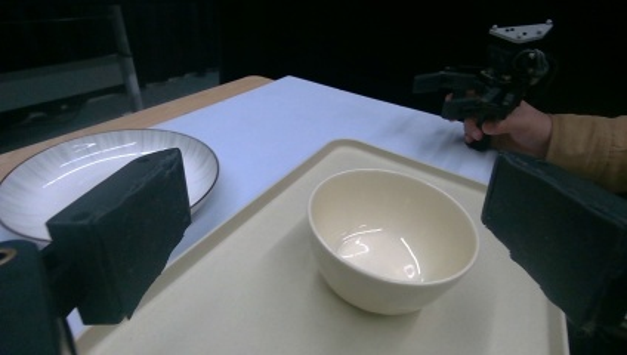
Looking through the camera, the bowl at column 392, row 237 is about 28.8 cm away.
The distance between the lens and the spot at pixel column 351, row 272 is 19.0 cm.
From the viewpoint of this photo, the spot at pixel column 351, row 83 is 103.9 cm away.
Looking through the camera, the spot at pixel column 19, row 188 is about 28.2 cm away.
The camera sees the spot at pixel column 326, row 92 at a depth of 62.3 cm.
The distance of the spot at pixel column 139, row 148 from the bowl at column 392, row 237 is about 29.2 cm.
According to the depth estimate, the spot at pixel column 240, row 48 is 131.4 cm from the camera.
